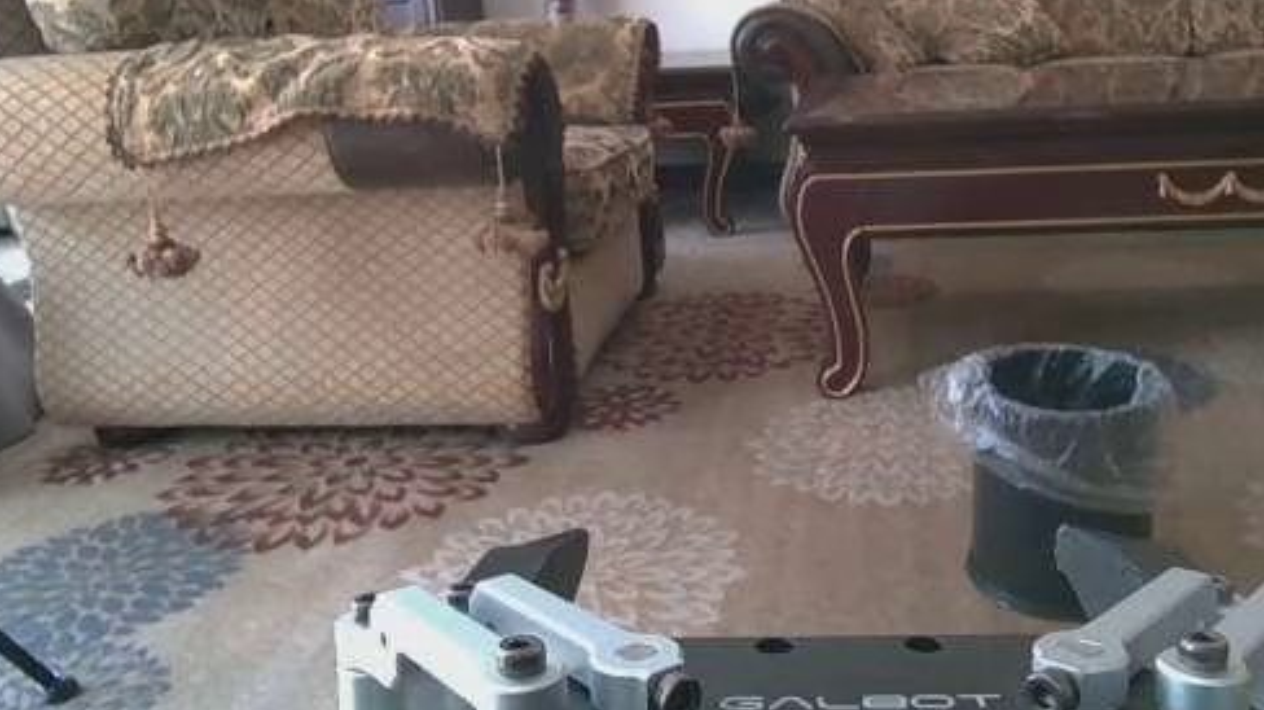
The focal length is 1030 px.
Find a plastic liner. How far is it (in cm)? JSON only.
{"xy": [1065, 415], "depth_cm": 111.4}
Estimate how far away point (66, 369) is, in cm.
171.6
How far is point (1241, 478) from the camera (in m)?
1.490
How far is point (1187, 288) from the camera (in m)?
2.384
